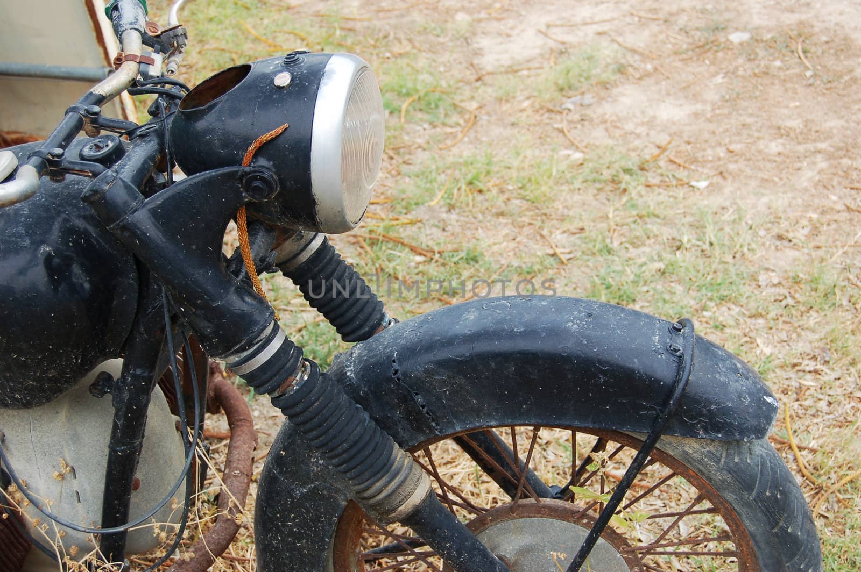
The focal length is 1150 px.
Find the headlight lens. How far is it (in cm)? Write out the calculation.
Location: (345, 143)
Edge pixels: (338, 230), (352, 55)
Size in the image = √((352 − 338)² + (230 − 55)²) = 176 px
Actual size ≈ 19.0 cm
Distance = focal length × actual size ÷ size in the image = 1150 × 19.0 ÷ 176 = 124.1 cm
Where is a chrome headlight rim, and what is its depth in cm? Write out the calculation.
Location: (333, 144)
Edge pixels: (330, 231), (340, 52)
Size in the image = √((340 − 330)² + (231 − 52)²) = 179 px
Actual size ≈ 19.1 cm
Distance = focal length × actual size ÷ size in the image = 1150 × 19.1 ÷ 179 = 122.7 cm
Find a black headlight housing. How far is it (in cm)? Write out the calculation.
Location: (305, 147)
Edge pixels: (180, 102), (381, 159)
Size in the image = √((381 − 180)² + (159 − 102)²) = 209 px
Actual size ≈ 22.6 cm
Distance = focal length × actual size ÷ size in the image = 1150 × 22.6 ÷ 209 = 124.4 cm
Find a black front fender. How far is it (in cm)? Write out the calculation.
Location: (549, 372)
Edge pixels: (339, 359), (773, 397)
Size in the image = √((773 − 339)² + (397 − 359)²) = 436 px
Actual size ≈ 50.9 cm
Distance = focal length × actual size ÷ size in the image = 1150 × 50.9 ÷ 436 = 134.3 cm
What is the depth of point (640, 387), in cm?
130.5
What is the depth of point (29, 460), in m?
1.507
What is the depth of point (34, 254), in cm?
130.7
